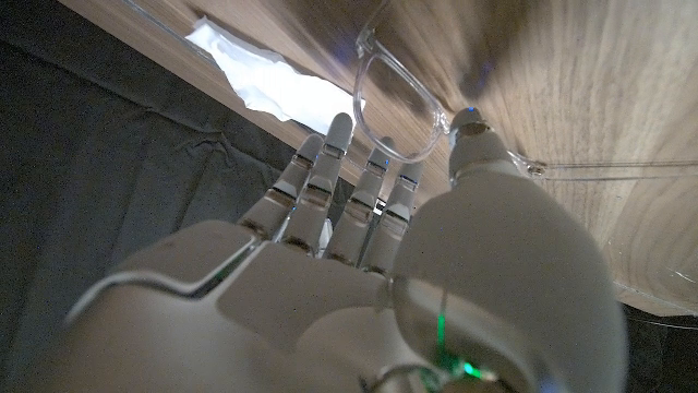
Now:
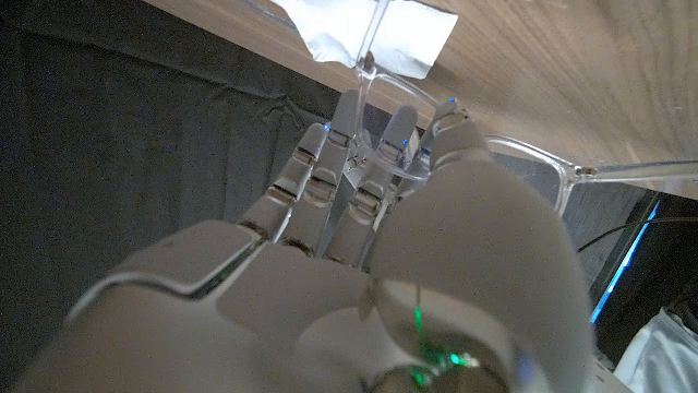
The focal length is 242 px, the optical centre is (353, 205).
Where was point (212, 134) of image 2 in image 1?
[120, 156]
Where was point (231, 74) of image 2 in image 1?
[160, 100]
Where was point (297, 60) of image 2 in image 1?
[236, 102]
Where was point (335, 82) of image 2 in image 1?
[276, 131]
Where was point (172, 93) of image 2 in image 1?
[76, 103]
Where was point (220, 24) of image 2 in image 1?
[154, 50]
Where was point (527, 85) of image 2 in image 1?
[426, 167]
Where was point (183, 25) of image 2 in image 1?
[110, 40]
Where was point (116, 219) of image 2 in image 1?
out of view
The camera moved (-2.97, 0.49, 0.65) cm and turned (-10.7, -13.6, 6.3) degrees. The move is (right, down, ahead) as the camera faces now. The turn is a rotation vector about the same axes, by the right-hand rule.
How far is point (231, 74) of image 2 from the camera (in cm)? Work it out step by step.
Match in image 1: (160, 100)
Lens distortion: small, but non-square pixels can throw off triangulation
Depth by eye ~ 50.1 cm
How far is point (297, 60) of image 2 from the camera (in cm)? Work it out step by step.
Match in image 1: (236, 102)
Lens distortion: small, but non-square pixels can throw off triangulation
Depth by eye ~ 45.0 cm
